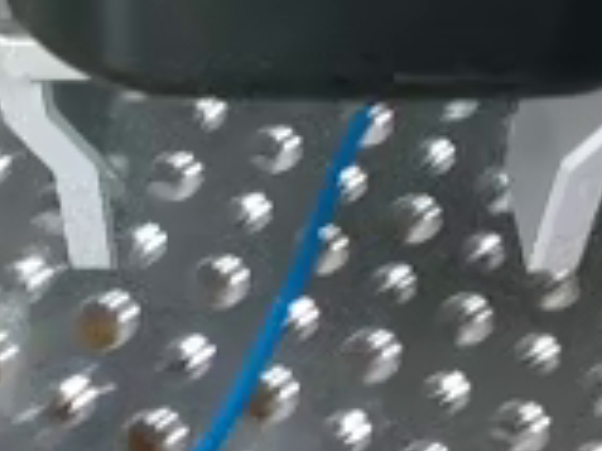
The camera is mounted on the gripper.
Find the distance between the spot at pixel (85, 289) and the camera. 18.0 cm.
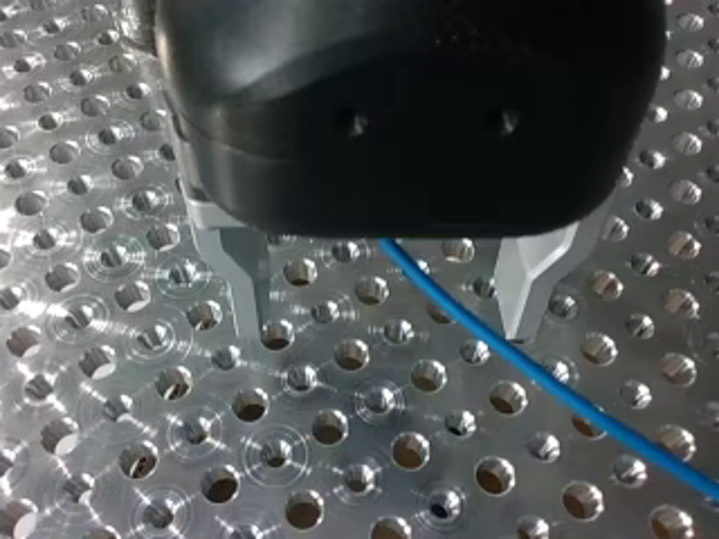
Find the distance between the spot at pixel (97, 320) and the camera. 17.7 cm.
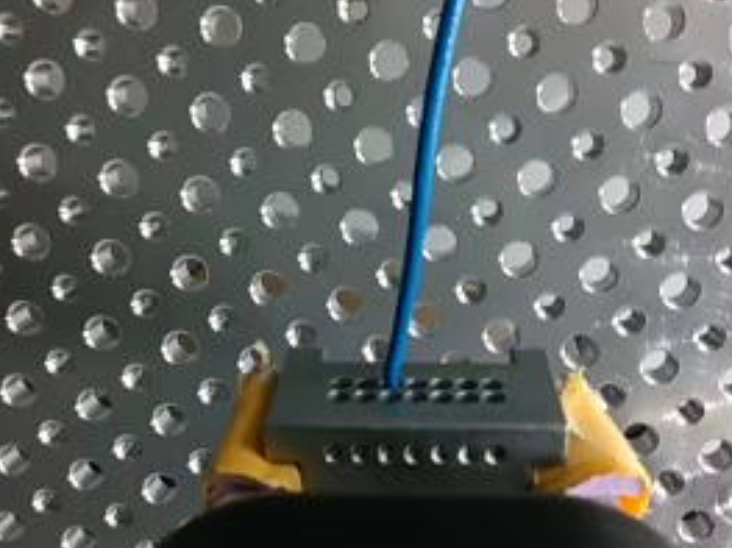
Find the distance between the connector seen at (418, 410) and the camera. 11.5 cm.
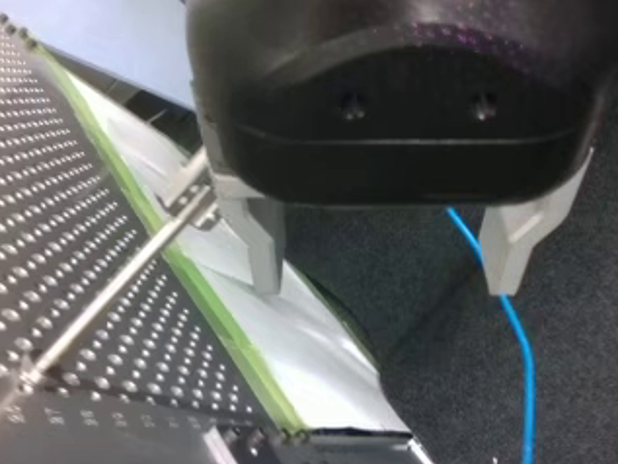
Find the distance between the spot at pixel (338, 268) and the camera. 99.5 cm.
